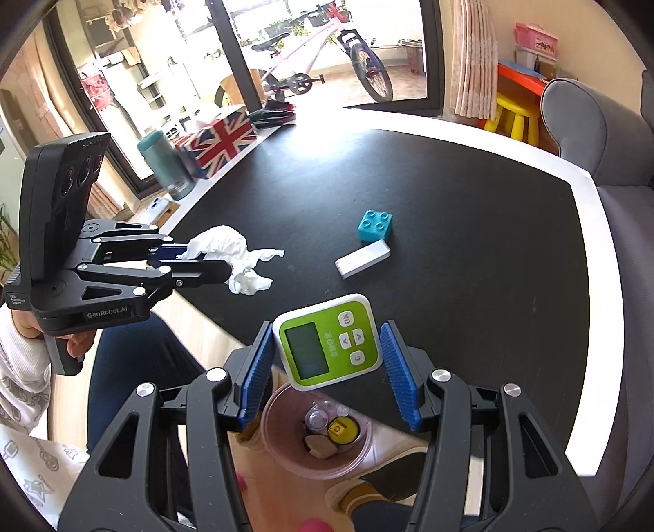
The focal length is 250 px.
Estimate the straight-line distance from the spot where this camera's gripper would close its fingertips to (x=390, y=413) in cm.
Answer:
11.6

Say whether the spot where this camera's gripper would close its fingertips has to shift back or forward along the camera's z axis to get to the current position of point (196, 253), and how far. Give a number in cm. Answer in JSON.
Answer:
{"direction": "forward", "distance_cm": 3.0}

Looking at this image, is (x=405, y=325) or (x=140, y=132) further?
(x=140, y=132)

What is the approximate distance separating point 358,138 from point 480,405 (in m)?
0.468

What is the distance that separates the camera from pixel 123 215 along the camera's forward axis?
1.419 metres

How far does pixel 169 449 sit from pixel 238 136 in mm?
572

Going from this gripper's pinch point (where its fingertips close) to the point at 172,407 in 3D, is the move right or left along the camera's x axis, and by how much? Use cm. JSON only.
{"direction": "left", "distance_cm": 5.1}

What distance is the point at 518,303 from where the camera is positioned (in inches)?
8.02

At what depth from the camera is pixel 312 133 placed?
0.481 m

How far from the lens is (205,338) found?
781mm

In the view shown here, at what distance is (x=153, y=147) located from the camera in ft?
1.159

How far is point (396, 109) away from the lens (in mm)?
1275

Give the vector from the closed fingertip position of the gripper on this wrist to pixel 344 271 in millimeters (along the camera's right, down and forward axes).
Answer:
(18, -31, 132)

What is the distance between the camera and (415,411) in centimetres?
6.6

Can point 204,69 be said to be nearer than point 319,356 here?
No

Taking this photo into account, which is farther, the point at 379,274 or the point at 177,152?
the point at 177,152

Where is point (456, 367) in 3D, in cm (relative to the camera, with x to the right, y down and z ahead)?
(11.6, 9.1, 19.0)

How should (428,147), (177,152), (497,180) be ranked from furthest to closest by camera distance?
(177,152) → (428,147) → (497,180)

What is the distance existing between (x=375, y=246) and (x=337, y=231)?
58 mm

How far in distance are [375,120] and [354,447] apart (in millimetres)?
747

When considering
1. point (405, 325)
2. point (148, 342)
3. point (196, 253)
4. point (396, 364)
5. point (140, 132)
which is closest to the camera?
point (396, 364)

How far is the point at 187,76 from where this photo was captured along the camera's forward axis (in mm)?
1928

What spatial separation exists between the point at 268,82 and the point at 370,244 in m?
1.591

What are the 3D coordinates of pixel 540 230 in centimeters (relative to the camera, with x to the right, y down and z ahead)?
(28.2, -4.7, 24.1)

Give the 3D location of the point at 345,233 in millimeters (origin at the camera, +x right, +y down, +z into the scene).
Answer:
(23, -39, 303)

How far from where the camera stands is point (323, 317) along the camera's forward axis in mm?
113

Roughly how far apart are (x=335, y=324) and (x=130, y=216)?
2.045 m
